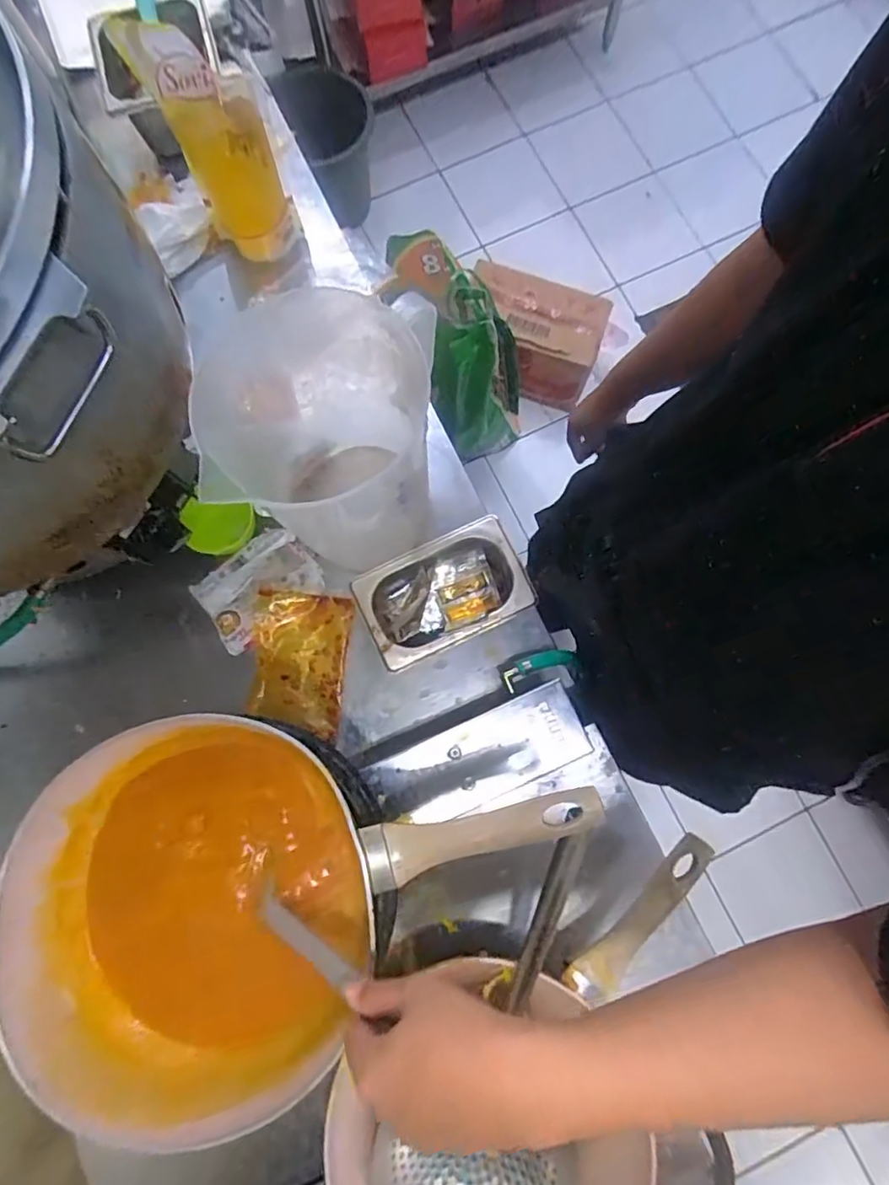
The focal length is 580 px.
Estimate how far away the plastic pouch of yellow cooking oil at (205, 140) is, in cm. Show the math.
Opposite edges: (143, 0), (287, 254)
True size ≈ 34.2 cm
Apparent size = √((287 - 143)² + (254 - 0)²) = 292 px
Distance = focal length · true size / apparent size = 580 · 34.2 / 292 = 67.9 cm
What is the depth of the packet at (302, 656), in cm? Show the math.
Opposite edges: (321, 594), (321, 739)
True size ≈ 17.3 cm
Apparent size = 739 - 594 = 145 px
Distance = focal length · true size / apparent size = 580 · 17.3 / 145 = 69.2 cm
